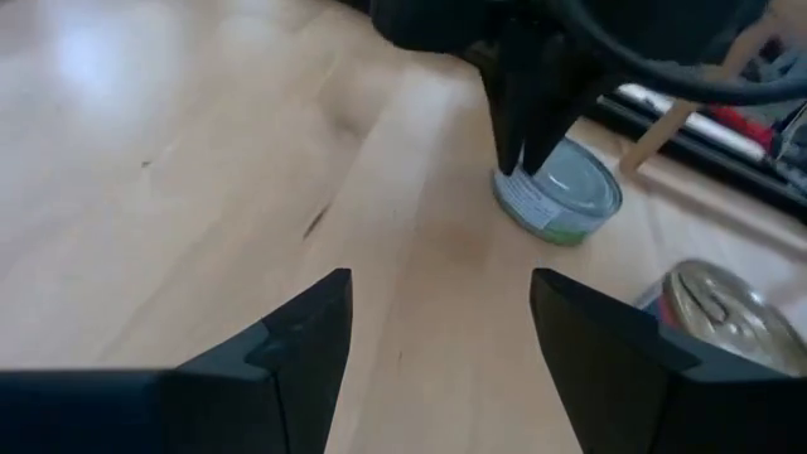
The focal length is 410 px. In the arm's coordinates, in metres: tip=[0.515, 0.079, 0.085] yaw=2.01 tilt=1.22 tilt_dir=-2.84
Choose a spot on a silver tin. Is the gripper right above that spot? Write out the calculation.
Silver tin: at (559, 189)
Spot straight below the gripper: (362, 413)
Gap right in the image ≈ 0.109 m
Gap up in the image ≈ 0.140 m
Image right, in the arm's axes = (cos(yaw), sin(yaw)) = (cos(2.01), sin(2.01)) = (-0.425, 0.905)
Image up, in the arm's axes = (-sin(yaw), cos(yaw)) = (-0.905, -0.425)
Move = gap right * image right + gap up * image up = 0.109 * (-0.425, 0.905) + 0.140 * (-0.905, -0.425) = (-0.173, 0.039) m
New position = tip + move = (0.515, 0.079) + (-0.173, 0.039) = (0.342, 0.118) m
Length of the move = sqrt((-0.173)^2 + 0.039^2) = 0.177 m
Lined up (within 0.02 m)? 0.177 >= 0.02, so no
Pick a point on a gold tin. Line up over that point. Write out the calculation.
Gold tin: at (724, 309)
Spot straight below the gripper: (362, 413)
Gap right in the image ≈ 0.185 m
Gap up in the image ≈ 0.061 m
Image right, in the arm's axes = (cos(yaw), sin(yaw)) = (cos(2.01), sin(2.01)) = (-0.425, 0.905)
Image up, in the arm's axes = (-sin(yaw), cos(yaw)) = (-0.905, -0.425)
Move = gap right * image right + gap up * image up = 0.185 * (-0.425, 0.905) + 0.061 * (-0.905, -0.425) = (-0.134, 0.141) m
New position = tip + move = (0.515, 0.079) + (-0.134, 0.141) = (0.381, 0.220) m
Length of the move = sqrt((-0.134)^2 + 0.141^2) = 0.195 m
Lined up before moving (within 0.02 m)? 0.195 >= 0.02, so no
